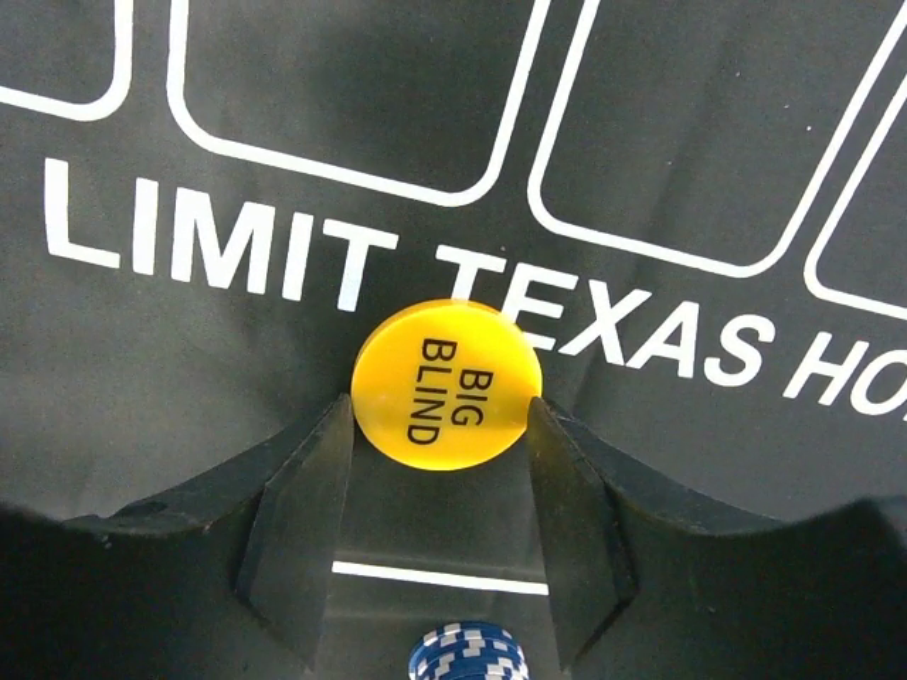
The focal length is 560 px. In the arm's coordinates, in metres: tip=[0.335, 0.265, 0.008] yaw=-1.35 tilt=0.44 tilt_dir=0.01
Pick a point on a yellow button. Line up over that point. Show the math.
Yellow button: at (445, 374)
Where the gripper would land: (439, 408)
Offset right in the picture ≈ 0.001 m
Offset up in the picture ≈ 0.011 m
Picture right, in the arm's axes = (cos(yaw), sin(yaw)) = (cos(-1.35), sin(-1.35)) = (0.219, -0.976)
Picture up, in the arm's axes = (-sin(yaw), cos(yaw)) = (0.976, 0.219)
Move = offset right × picture right + offset up × picture up = 0.001 × (0.219, -0.976) + 0.011 × (0.976, 0.219) = (0.011, 0.001) m
Target = tip + move = (0.335, 0.265) + (0.011, 0.001) = (0.346, 0.266) m
Distance to move = √(0.011² + 0.001²) = 0.011 m
Already lined up (within 0.02 m)? 0.011 < 0.02, so yes
